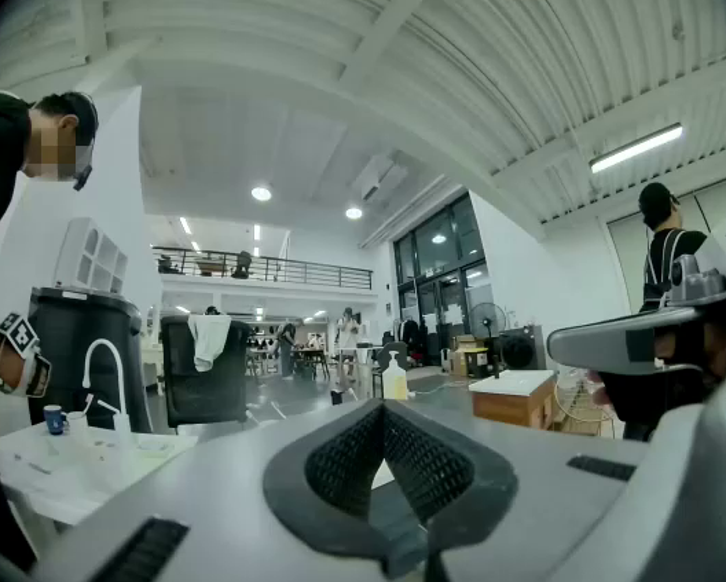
Which is further into the scene, pixel column 201, row 263 or pixel column 327, row 432? Tell me briefly. Answer: The more distant is pixel column 201, row 263.
Which is further into the scene, pixel column 480, row 365 or pixel column 202, row 220? Tell me briefly. Answer: The more distant is pixel column 202, row 220.
Which is further into the scene, pixel column 248, row 307 or pixel column 371, row 149? Tell me briefly. Answer: The more distant is pixel column 248, row 307.
Between pixel column 480, row 365 and pixel column 202, row 220, how far is it in m? Tell me briefly. Answer: Straight line: 8.11 m.
Could you tell me how far apart pixel column 201, row 263 and pixel column 356, row 230 really are in m? Tell me briefly. Answer: Around 5.26 m, point to point.
I'd like the distance from the camera to pixel column 356, row 230. I need it in m. Tell me briefly. Answer: The depth is 7.63 m.
How far is pixel column 248, row 307 to pixel column 371, row 149 in m? Tell me briefly. Answer: I'd say 5.47 m.
